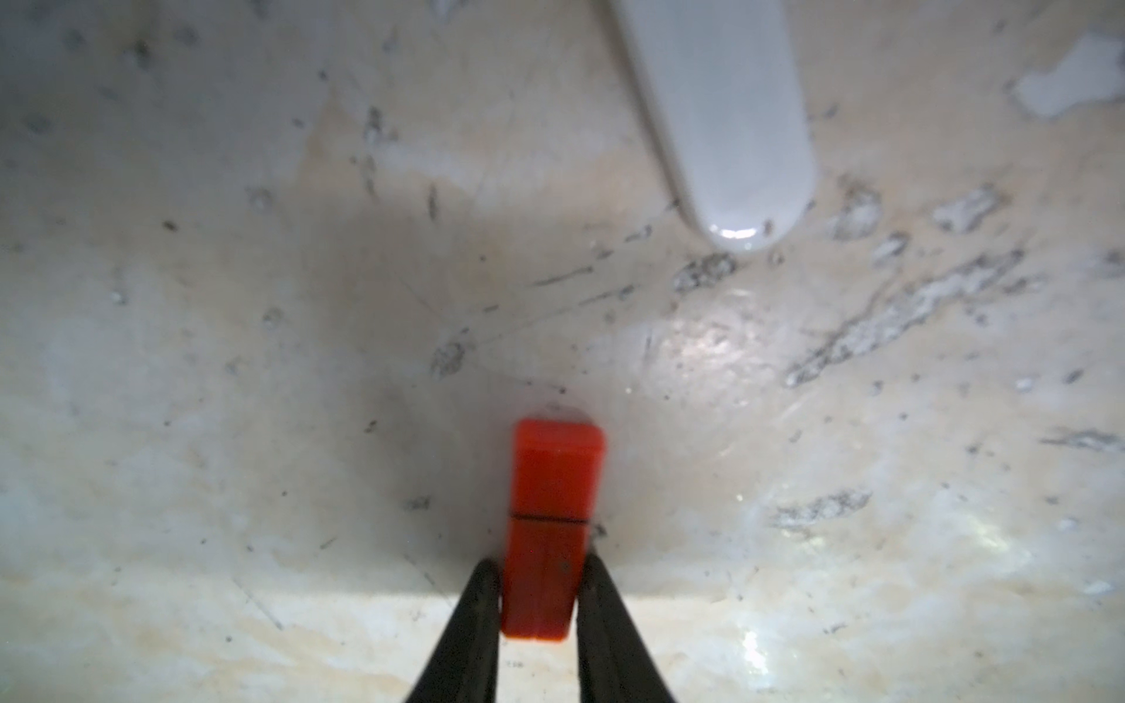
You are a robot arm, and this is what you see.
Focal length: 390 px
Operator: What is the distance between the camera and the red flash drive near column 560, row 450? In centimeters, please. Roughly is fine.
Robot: 7 centimeters
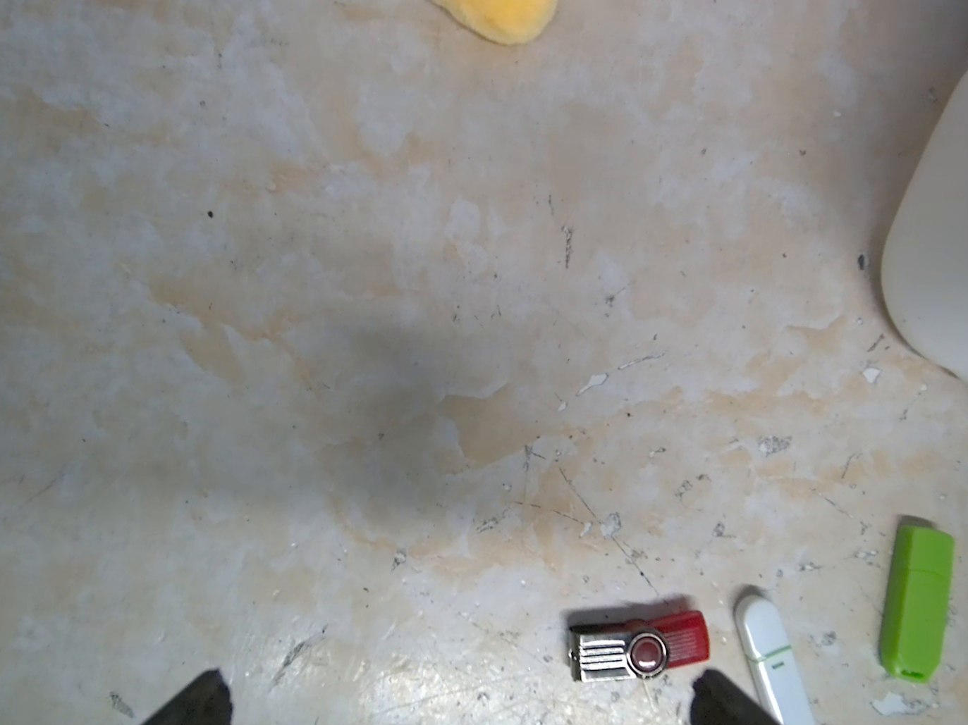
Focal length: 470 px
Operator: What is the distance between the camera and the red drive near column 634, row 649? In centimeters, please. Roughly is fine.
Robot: 18 centimeters
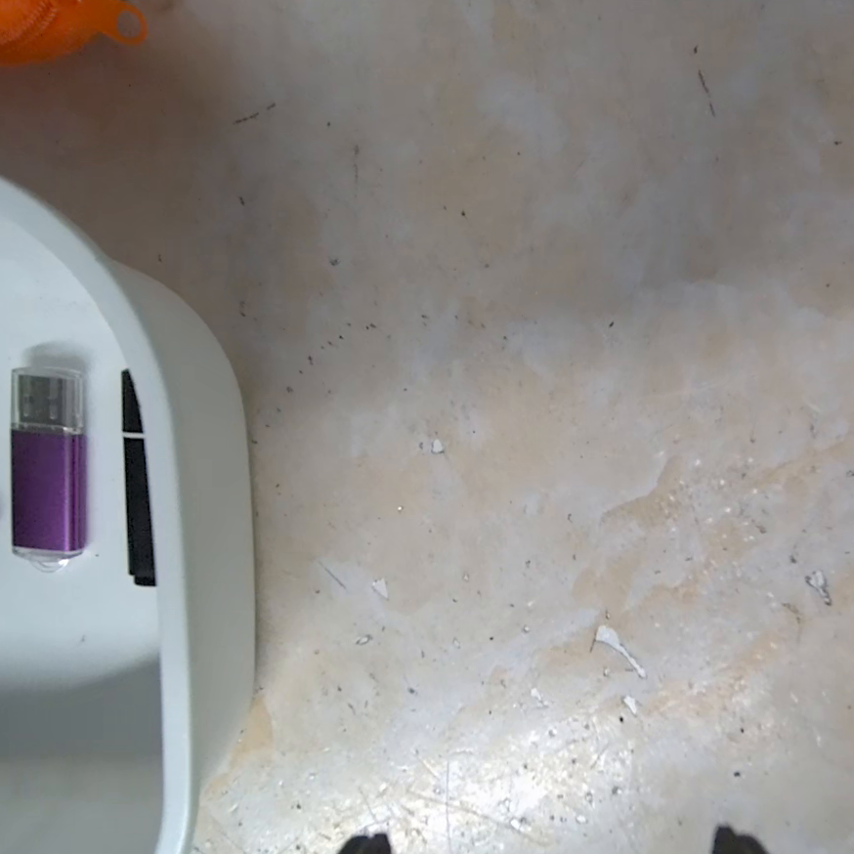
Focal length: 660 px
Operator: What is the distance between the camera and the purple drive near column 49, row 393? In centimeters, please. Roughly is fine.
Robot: 18 centimeters
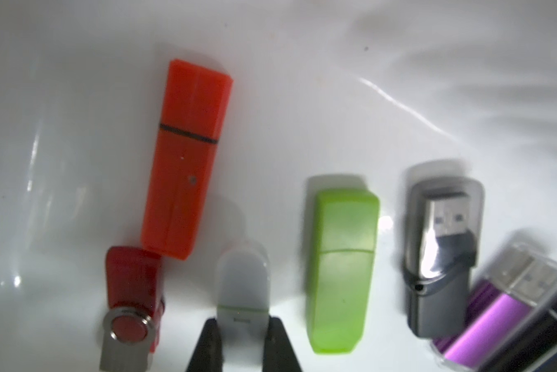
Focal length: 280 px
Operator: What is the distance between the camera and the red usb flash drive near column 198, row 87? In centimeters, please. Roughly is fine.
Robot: 7 centimeters
